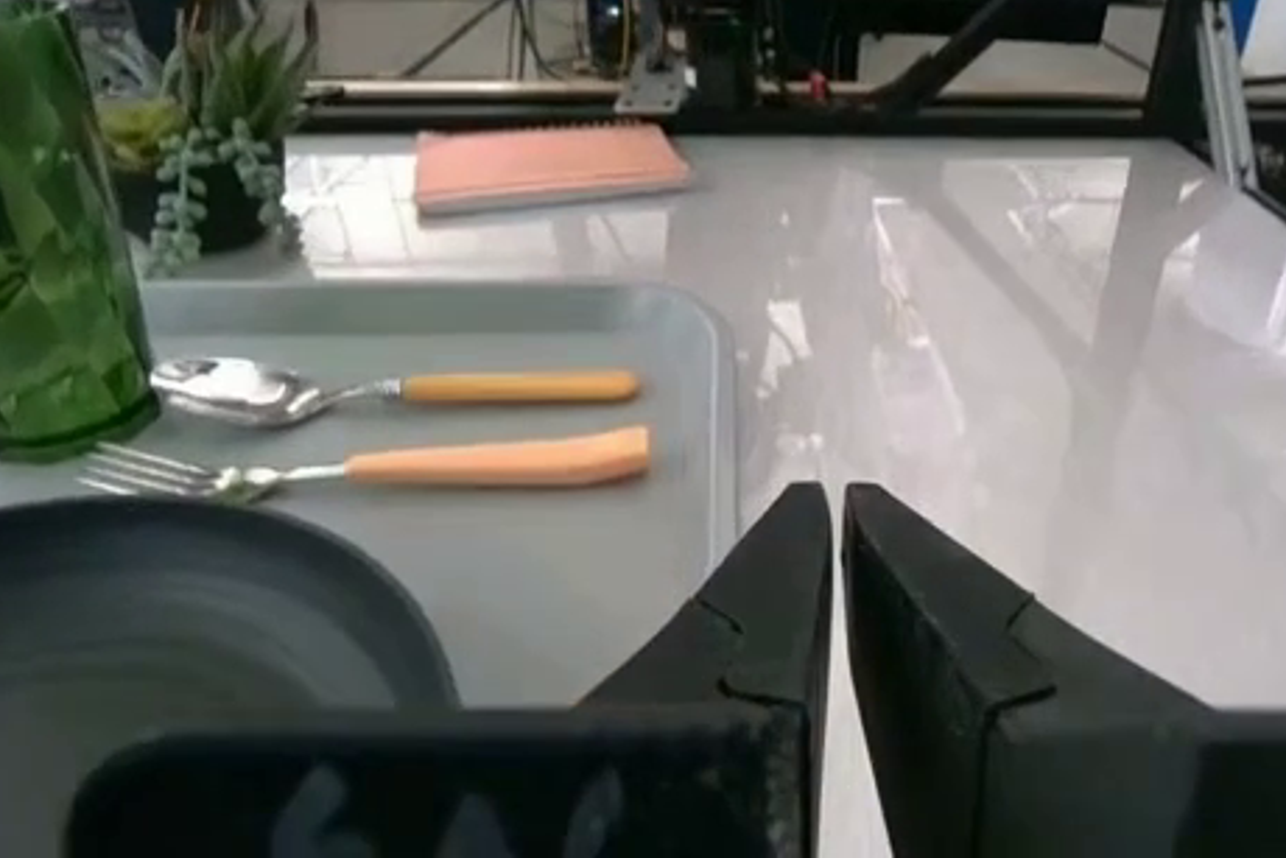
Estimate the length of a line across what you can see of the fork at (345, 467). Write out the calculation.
Real size: about 21.6 cm
Edges: (79, 476), (649, 458)
Size in the image = sqrt((649 - 79)^2 + (476 - 458)^2) = 570 px
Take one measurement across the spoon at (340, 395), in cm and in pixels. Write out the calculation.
Real size: about 16.1 cm
Edges: (154, 390), (573, 402)
Size in the image = sqrt((573 - 154)^2 + (402 - 390)^2) = 419 px
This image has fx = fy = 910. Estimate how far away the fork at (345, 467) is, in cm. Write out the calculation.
Depth = focal length * real size / size in the image = 910 * 21.6 / 570 = 34.5 cm
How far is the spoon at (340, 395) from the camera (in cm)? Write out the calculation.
Depth = focal length * real size / size in the image = 910 * 16.1 / 419 = 35.0 cm
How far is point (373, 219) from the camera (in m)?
0.563
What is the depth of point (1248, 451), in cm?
36.3
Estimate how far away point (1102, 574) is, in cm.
30.4
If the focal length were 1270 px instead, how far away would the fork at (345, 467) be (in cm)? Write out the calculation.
Depth = focal length * real size / size in the image = 1270 * 21.6 / 570 = 48.1 cm
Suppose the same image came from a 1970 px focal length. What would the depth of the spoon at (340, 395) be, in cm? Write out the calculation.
Depth = focal length * real size / size in the image = 1970 * 16.1 / 419 = 75.7 cm
